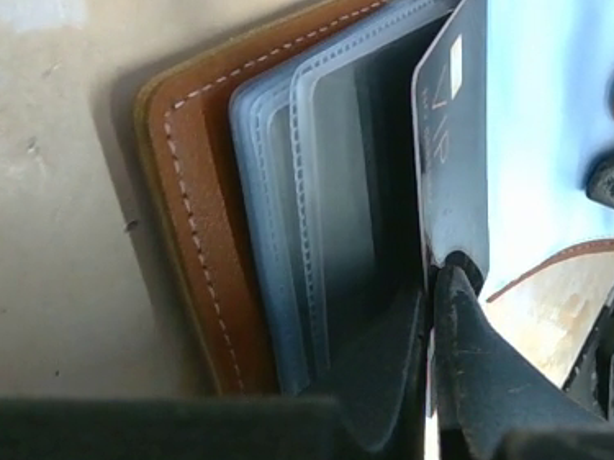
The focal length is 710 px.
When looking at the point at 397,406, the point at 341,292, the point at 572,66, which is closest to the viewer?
the point at 397,406

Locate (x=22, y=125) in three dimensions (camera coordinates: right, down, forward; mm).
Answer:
(-32, -12, 86)

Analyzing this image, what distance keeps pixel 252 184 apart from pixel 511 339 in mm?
170

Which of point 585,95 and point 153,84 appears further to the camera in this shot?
point 585,95

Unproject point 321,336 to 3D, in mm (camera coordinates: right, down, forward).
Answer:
(3, 18, 124)

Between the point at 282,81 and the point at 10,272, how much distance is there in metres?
0.042

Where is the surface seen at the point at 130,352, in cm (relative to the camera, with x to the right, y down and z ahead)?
(-2.4, 1.7, 10.8)

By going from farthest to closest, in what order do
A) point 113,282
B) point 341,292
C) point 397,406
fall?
point 341,292 → point 113,282 → point 397,406

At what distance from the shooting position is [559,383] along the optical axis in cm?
31.4

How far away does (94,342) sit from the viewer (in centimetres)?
10.2

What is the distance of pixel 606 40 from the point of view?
0.177 m

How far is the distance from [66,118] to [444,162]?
7.5 centimetres

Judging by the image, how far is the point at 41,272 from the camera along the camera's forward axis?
9.3cm

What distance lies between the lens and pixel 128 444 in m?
0.036

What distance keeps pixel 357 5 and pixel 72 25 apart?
0.165 feet

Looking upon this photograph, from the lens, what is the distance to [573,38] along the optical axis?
17.1cm

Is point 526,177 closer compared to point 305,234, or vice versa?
point 305,234

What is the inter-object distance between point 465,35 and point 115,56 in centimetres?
7.4

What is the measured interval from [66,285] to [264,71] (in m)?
0.039

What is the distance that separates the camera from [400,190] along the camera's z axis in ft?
0.447

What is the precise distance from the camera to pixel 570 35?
0.170m

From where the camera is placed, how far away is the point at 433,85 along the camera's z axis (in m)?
0.127
